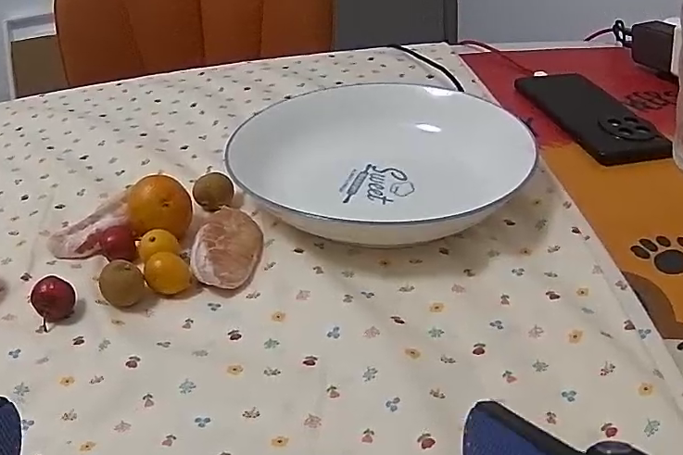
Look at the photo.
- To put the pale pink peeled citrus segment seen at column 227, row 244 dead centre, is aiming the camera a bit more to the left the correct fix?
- yes
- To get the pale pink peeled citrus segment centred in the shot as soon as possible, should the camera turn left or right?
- left
